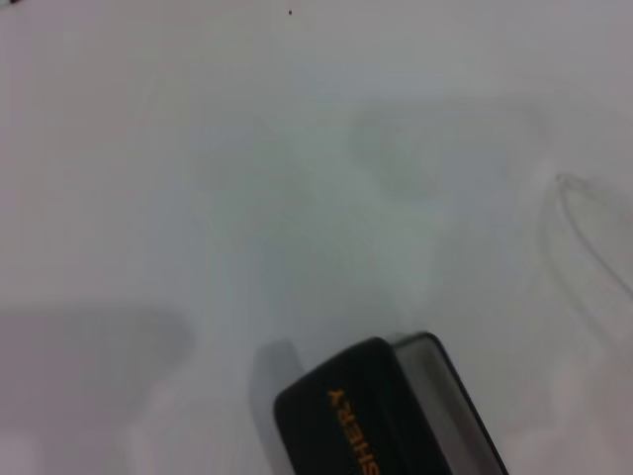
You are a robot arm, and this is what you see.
Q1. Is the surface at 356,169 nearer than 60 cm to the camera or not?
A1. yes

Q2. quick q: the surface at 326,204 under 20 cm from the cam?
A2. no

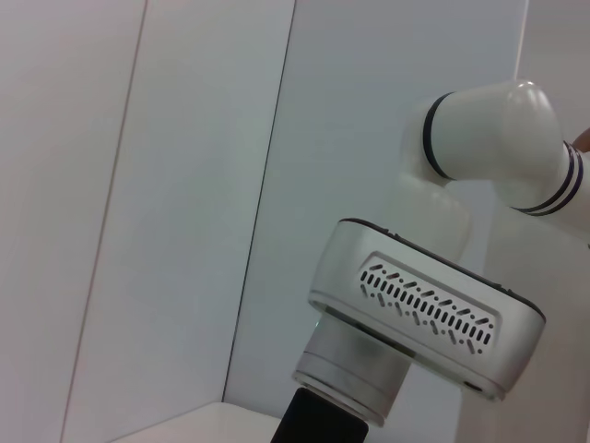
Q3. Is the surface at 315,167 nearer than 40 cm to the camera or not?
A3. no

Q4. quick q: the surface at 524,271 under 400 cm from the cam?
A4. yes

